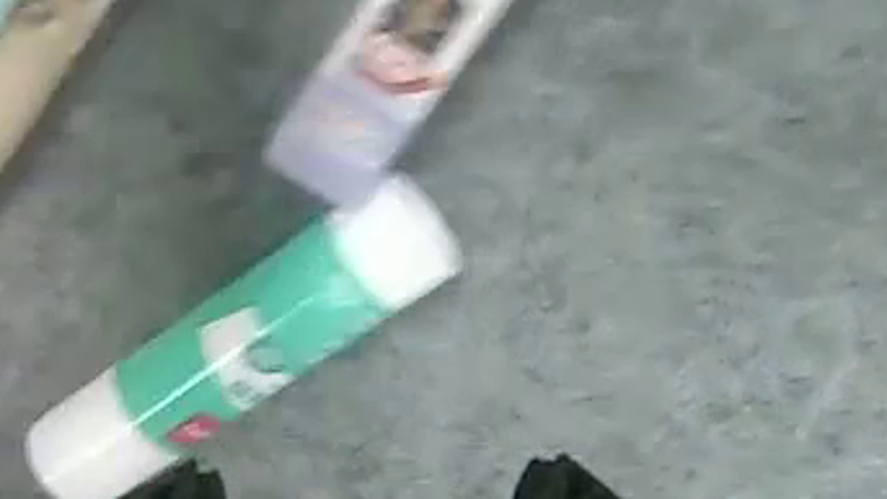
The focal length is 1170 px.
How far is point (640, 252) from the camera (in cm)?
19.5
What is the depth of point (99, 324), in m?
0.21
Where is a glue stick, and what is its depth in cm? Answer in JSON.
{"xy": [378, 254], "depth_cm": 17.8}
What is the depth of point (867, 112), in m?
0.18
